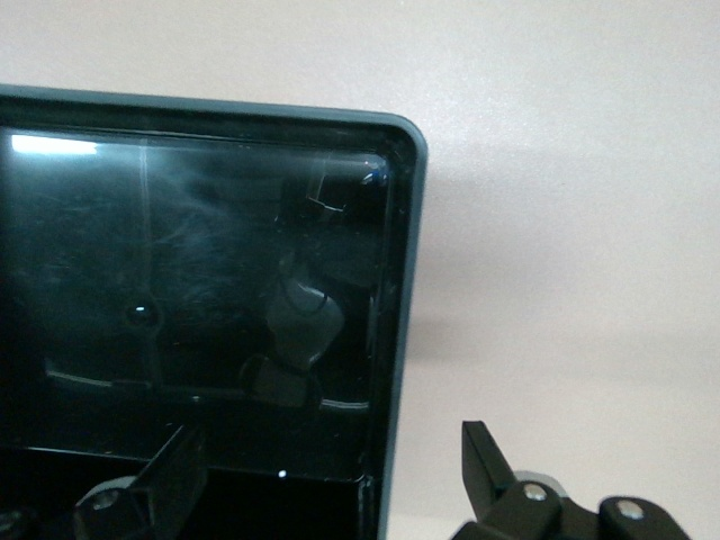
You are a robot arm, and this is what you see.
**Question:** How far would I have to move to get from pixel (593, 367) to the box wall @ (406, 281) in a straight line?
**Answer:** approx 175 millimetres

**Question:** For this image, determine the depth of the box wall @ (406, 281).
**Answer:** Depth: 178 millimetres.

**Question:** Compute the depth of pixel (152, 213) in camera coordinates.
**Answer:** 267 millimetres or so.

**Question:** What's the camera's distance to pixel (593, 367)?
**Answer:** Somewhere near 278 millimetres.

**Question:** What is the distance between the camera and pixel (520, 127)?
**Answer:** Around 247 millimetres.

**Question:** Not the pixel distance, the real one: how far is pixel (20, 387) from pixel (343, 17)?
**Answer:** They're about 320 millimetres apart.

